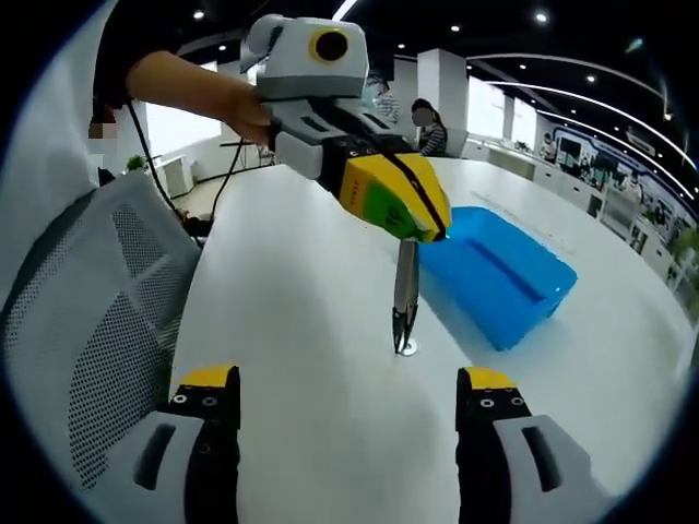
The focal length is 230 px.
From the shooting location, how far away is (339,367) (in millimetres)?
153

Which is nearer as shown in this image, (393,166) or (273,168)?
(393,166)

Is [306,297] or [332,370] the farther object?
[306,297]

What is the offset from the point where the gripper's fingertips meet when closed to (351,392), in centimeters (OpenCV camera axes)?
(-0.4, 2.2, 1.1)

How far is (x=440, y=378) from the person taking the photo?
0.142 meters

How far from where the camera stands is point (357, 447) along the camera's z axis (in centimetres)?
10.6

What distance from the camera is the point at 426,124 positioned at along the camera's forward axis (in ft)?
5.947

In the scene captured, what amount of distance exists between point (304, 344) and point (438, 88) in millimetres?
4516

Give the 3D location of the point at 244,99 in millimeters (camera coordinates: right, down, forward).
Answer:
(-87, -136, 137)

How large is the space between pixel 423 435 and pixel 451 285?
139 mm

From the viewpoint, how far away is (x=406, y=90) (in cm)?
357.7

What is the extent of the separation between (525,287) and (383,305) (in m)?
0.172

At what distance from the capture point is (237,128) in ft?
0.525

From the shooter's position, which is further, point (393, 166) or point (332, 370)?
point (332, 370)

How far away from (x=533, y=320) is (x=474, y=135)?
575.6 centimetres

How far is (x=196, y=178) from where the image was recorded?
11.474 ft

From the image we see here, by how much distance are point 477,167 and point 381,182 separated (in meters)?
0.973

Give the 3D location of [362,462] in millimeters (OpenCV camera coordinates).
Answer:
(6, 113, 97)

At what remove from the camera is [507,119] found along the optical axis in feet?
13.275

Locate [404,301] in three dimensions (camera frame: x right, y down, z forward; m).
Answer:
(0.031, 0.020, 0.129)

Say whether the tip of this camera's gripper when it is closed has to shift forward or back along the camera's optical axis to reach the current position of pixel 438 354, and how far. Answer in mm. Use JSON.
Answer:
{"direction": "forward", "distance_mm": 33}

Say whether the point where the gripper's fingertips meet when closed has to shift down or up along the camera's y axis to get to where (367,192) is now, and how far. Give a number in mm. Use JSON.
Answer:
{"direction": "up", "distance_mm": 94}

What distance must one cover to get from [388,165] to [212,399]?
126 mm

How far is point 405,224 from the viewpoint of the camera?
0.092 m

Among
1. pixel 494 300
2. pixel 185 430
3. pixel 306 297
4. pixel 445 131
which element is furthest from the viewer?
pixel 445 131

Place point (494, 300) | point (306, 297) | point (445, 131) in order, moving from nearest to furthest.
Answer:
point (494, 300) → point (306, 297) → point (445, 131)

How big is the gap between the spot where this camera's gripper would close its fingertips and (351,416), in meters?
0.033
